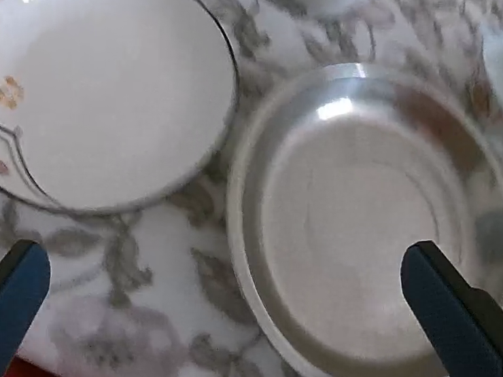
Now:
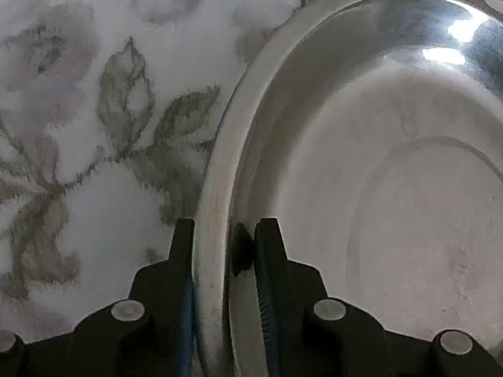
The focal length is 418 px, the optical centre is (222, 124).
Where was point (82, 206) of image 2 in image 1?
out of view
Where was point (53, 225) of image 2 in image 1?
out of view
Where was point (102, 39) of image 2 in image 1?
out of view
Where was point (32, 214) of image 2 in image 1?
out of view
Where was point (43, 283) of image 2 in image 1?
out of view
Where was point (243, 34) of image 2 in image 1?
out of view
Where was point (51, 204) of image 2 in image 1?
out of view
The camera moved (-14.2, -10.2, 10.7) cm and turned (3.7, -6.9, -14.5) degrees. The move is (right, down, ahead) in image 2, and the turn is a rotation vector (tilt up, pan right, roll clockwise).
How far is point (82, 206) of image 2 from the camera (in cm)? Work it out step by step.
In image 1: out of view, so can't triangulate
Estimated depth ≈ 15.2 cm
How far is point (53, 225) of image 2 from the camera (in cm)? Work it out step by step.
In image 1: out of view, so can't triangulate
Estimated depth ≈ 14.6 cm
